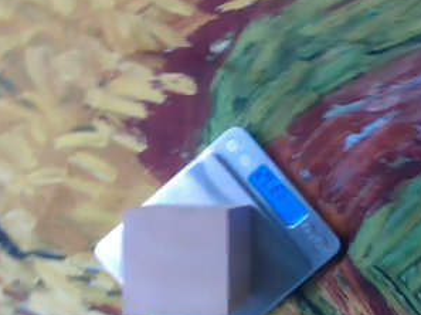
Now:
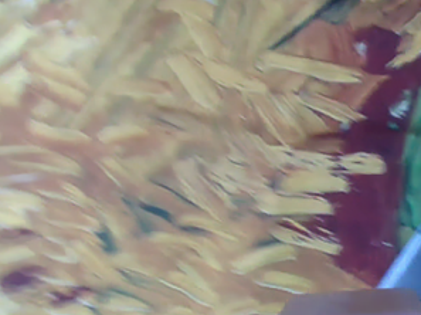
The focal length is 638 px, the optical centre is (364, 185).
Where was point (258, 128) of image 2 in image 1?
[99, 35]
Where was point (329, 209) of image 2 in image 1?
[143, 114]
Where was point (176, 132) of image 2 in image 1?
[33, 24]
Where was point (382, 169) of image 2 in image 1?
[193, 91]
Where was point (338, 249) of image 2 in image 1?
[142, 148]
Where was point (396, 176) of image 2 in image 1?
[203, 100]
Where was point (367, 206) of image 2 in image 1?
[175, 119]
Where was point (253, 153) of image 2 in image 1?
[90, 54]
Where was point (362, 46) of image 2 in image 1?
out of view
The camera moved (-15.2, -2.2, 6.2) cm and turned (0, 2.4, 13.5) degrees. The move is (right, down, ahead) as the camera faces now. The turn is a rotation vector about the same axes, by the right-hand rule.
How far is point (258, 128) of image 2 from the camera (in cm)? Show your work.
In image 1: (99, 35)
Lens distortion: small
Corrected for the turn = (99, 35) rotated by (0, -2.4, -13.5) degrees = (39, 103)
Shift in x = 39 - 258 = -219 px
Pixels from centre = 39 - 364 = -325 px
Depth = (focal length · move right - pixels from centre · move ahead) / shift = (638 · (-15.2) - (-325) · 6.2) / (-219) = (-9697.6 - (-2015)) / (-219) = -7682.6 / (-219) = 35.1 cm
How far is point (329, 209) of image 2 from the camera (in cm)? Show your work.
In image 1: (143, 114)
Lens distortion: small
Corrected for the turn = (143, 114) rotated by (0, -2.4, -13.5) degrees = (102, 170)
Shift in x = 102 - 329 = -227 px
Pixels from centre = 102 - 364 = -262 px
Depth = (focal length · move right - pixels from centre · move ahead) / shift = (638 · (-15.2) - (-262) · 6.2) / (-227) = (-9697.6 - (-1624.4)) / (-227) = -8073.2 / (-227) = 35.6 cm
